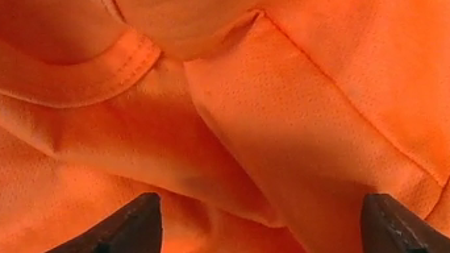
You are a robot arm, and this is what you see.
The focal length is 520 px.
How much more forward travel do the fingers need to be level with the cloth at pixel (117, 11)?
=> 27 mm
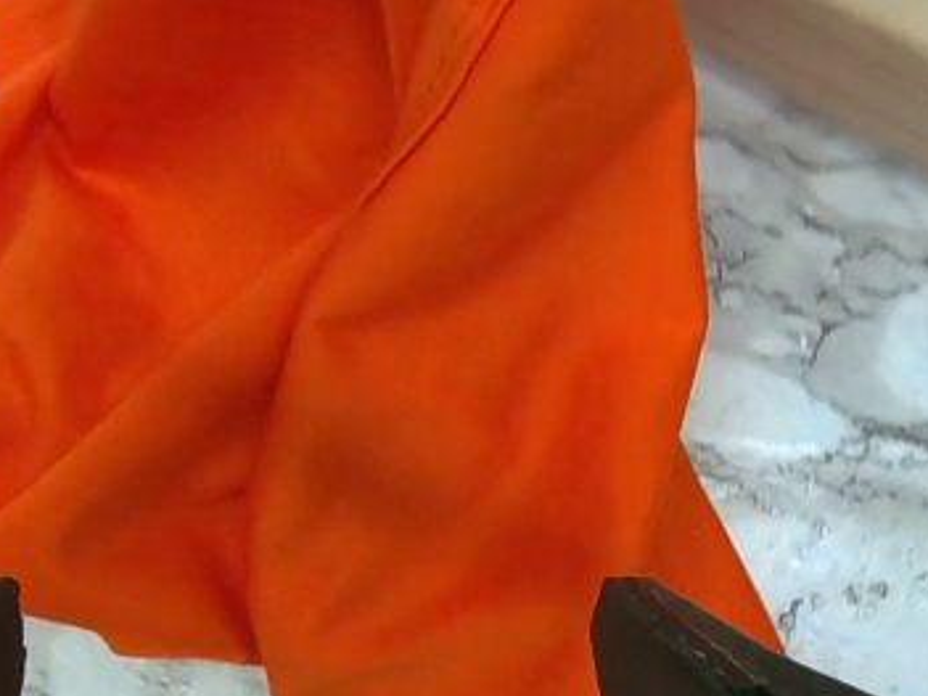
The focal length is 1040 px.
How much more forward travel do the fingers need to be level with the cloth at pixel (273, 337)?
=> 90 mm
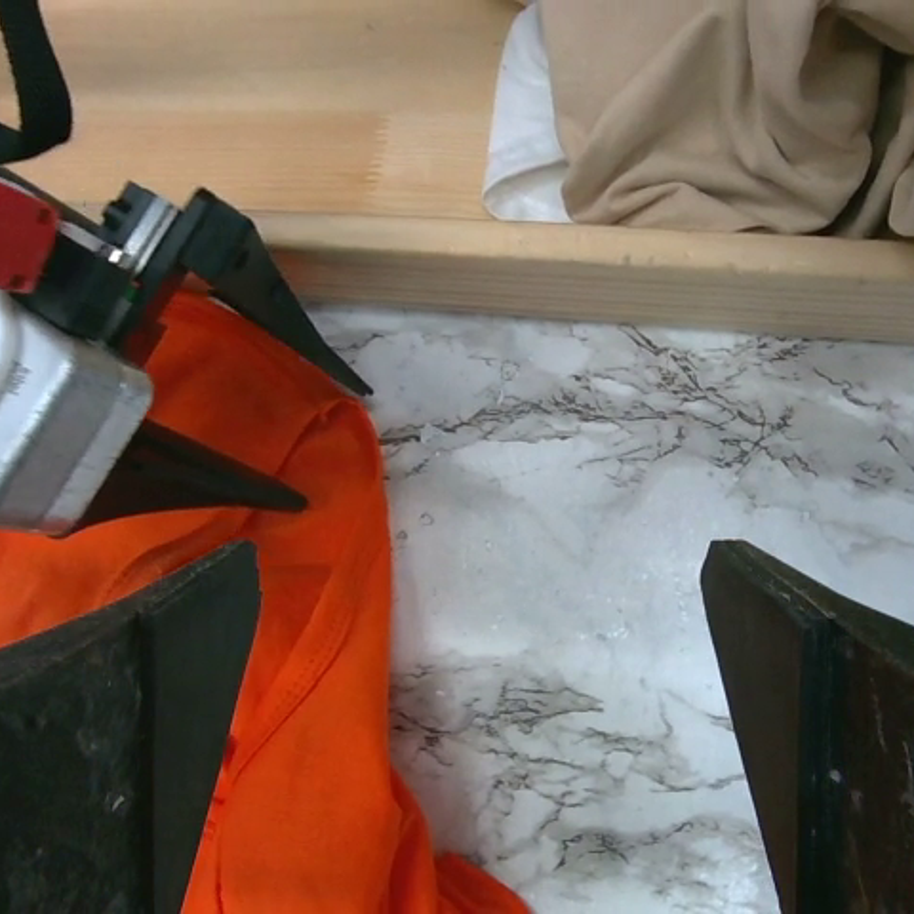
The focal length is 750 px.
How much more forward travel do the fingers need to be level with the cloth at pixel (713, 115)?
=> 184 mm
